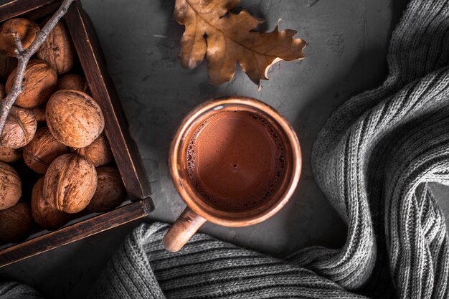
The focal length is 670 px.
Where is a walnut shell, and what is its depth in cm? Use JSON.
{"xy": [69, 183], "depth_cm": 43.5}
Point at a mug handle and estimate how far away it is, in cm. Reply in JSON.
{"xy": [182, 230], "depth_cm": 45.6}
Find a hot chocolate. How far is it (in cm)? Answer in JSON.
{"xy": [236, 160], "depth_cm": 49.0}
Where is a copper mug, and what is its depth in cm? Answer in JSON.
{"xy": [198, 201], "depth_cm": 46.4}
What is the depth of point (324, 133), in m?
0.52
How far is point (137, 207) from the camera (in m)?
0.45
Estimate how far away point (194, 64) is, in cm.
49.8
